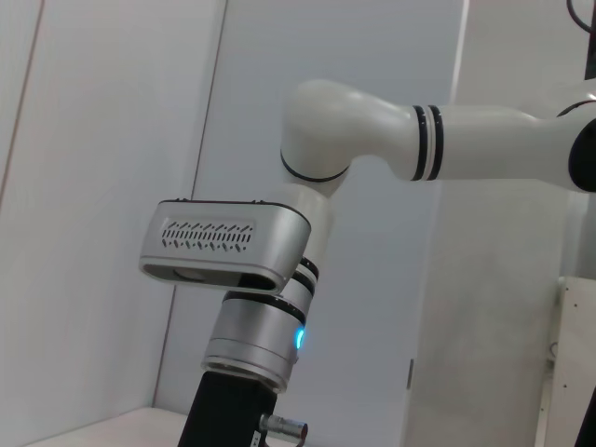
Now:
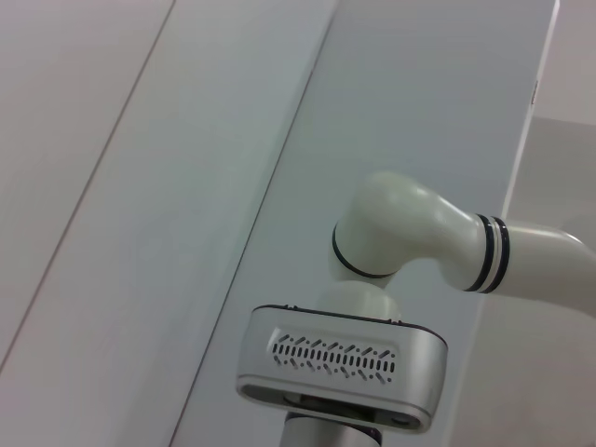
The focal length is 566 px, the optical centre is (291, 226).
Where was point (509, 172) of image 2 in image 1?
[456, 38]
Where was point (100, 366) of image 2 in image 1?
[76, 303]
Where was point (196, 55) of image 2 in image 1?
out of view
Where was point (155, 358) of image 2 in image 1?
[131, 283]
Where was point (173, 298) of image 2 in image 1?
[136, 223]
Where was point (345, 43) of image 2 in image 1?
out of view
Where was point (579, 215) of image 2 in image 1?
[528, 65]
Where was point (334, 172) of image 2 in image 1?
[278, 64]
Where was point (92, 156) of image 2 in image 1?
[14, 93]
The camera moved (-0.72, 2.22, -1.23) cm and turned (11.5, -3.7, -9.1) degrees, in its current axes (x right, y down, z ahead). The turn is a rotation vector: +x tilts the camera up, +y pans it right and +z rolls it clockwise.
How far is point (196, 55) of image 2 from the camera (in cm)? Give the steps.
In image 1: out of view, so can't triangulate
Depth ≈ 74.7 cm
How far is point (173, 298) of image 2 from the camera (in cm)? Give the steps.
In image 1: (136, 223)
Lens distortion: small
With the camera's turn undone = (136, 223) rotated by (-11.5, 3.7, 9.1) degrees = (166, 315)
Parallax in y = 315 − 298 = 17 px
Pixels from centre = 315 − 226 = 89 px
Depth = (focal length × move down − pixels from centre × move ahead) ÷ parallax = (566 × 2.22 − 89 × (-1.23)) ÷ 17 = (1256.52 − (-109.47)) ÷ 17 = 1365.99 ÷ 17 = 80.4 cm
